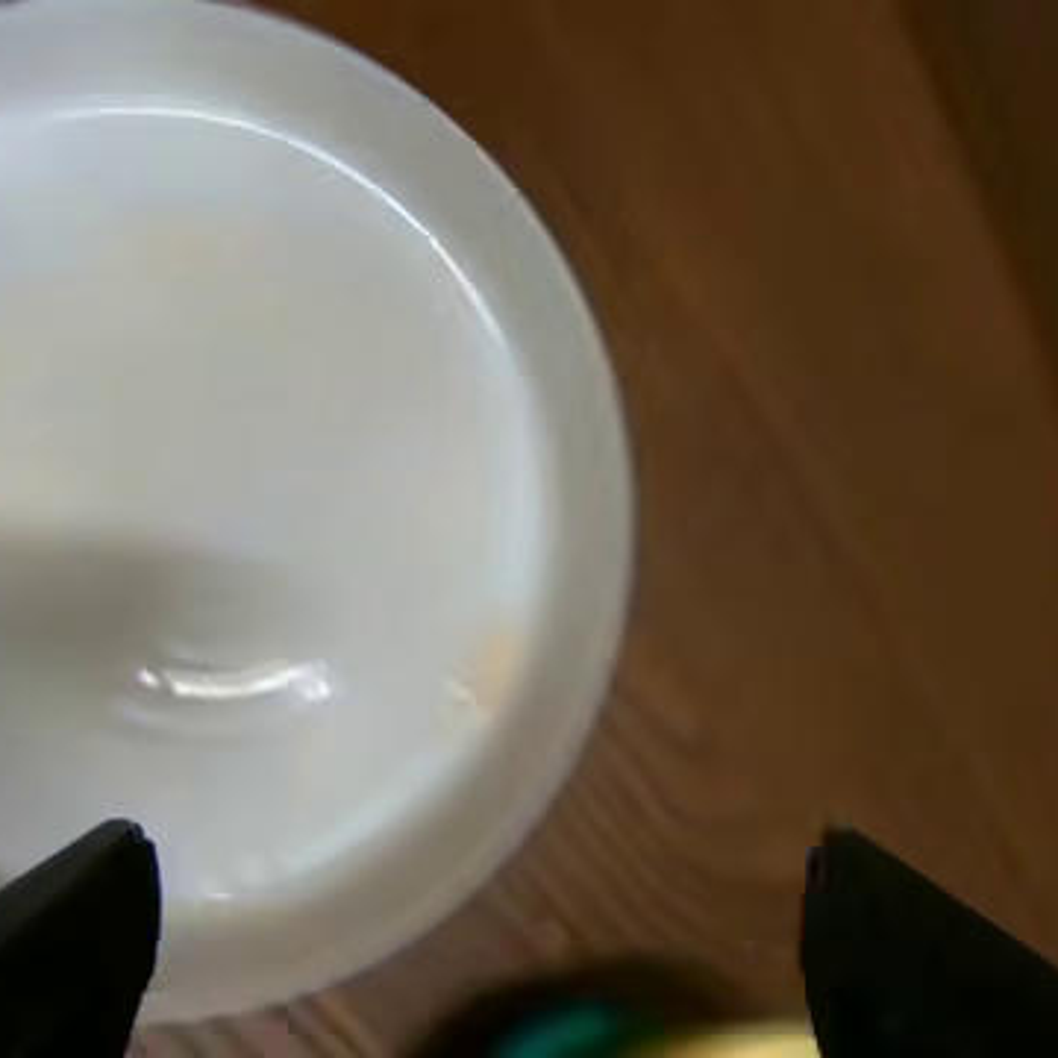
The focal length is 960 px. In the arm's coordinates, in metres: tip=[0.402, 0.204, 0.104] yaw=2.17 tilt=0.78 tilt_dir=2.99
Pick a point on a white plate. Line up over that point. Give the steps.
White plate: at (124, 468)
Where the gripper would land: (149, 735)
Offset right in the image ~ -0.007 m
Offset up in the image ~ 0.052 m
Image right, in the arm's axes = (cos(yaw), sin(yaw)) = (cos(2.17), sin(2.17)) = (-0.564, 0.826)
Image up, in the arm's axes = (-sin(yaw), cos(yaw)) = (-0.826, -0.564)
Move = offset right * image right + offset up * image up = -0.007 * (-0.564, 0.826) + 0.052 * (-0.826, -0.564) = (-0.039, -0.035) m
New position = tip + move = (0.402, 0.204) + (-0.039, -0.035) = (0.363, 0.169) m
Distance to move = sqrt((-0.039)**2 + (-0.035)**2) = 0.052 m
Already lined up (within 0.02 m)? 0.052 >= 0.02, so no
